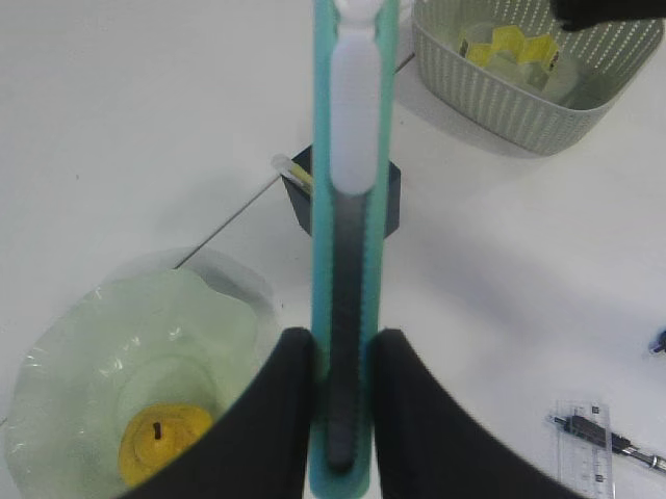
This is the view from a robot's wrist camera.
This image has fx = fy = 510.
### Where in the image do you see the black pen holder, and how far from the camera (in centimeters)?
column 301, row 198, 42.8 cm

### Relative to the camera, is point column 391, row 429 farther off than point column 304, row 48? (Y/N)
N

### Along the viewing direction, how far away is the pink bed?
not visible

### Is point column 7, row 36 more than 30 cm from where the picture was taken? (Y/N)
Y

